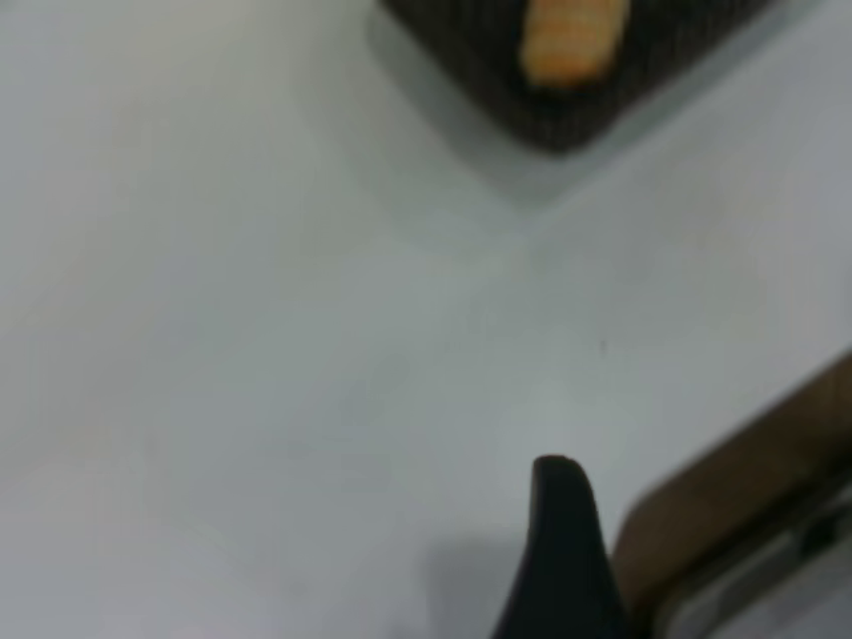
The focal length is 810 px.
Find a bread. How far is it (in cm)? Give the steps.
Pixel: (573, 41)
Opposite edges: (522, 43), (619, 43)
Size in pixels = 619 − 522 = 97 px
Physical size ≈ 5.5 cm
Distance = focal length × physical size ÷ size in pixels = 810 × 5.5 ÷ 97 = 45.9 cm
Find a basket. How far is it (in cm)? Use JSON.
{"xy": [559, 121], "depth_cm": 46.0}
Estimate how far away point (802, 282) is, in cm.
50.1
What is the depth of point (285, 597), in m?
0.50
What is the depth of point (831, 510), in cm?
88.5
